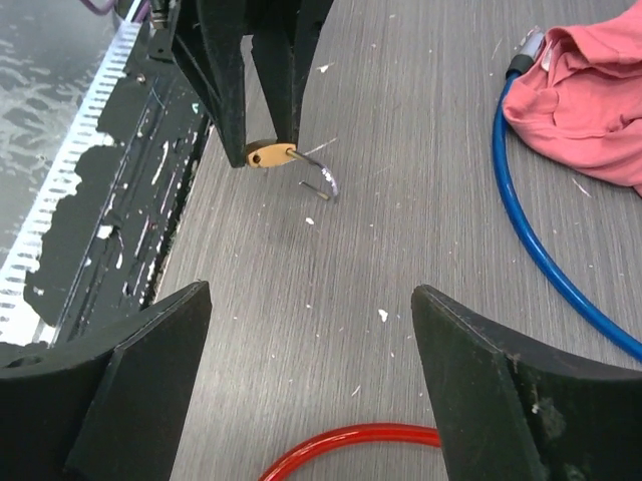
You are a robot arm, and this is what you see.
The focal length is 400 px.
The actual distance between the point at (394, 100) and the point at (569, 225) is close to 0.21 m.
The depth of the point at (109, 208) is 0.36 m.
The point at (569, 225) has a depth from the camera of 0.37 m.
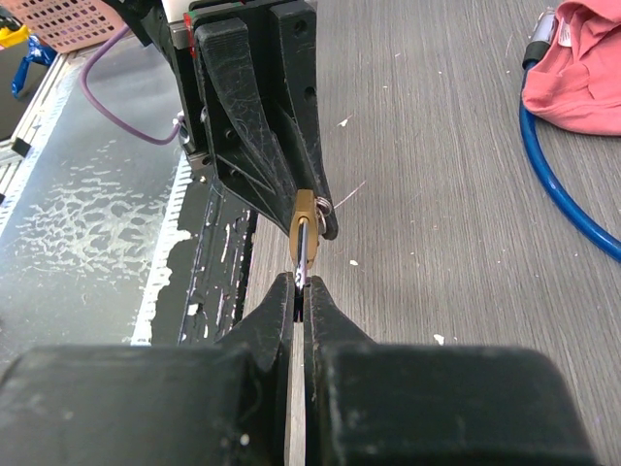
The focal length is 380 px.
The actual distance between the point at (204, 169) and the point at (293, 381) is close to 0.31 m.
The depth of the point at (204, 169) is 0.51 m.
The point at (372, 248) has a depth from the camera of 0.38 m.
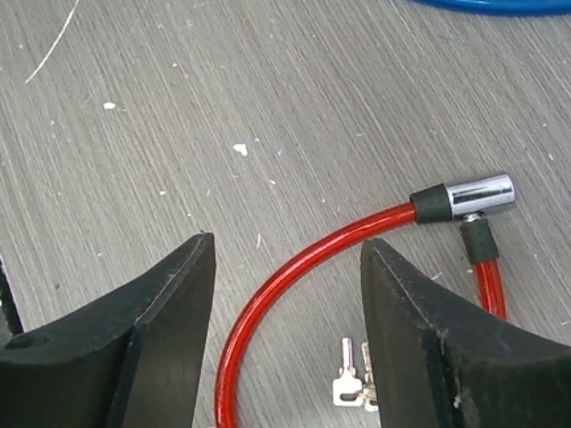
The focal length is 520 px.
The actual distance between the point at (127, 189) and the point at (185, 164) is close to 0.05 m.
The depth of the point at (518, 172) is 0.33 m.
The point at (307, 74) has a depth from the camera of 0.36 m.
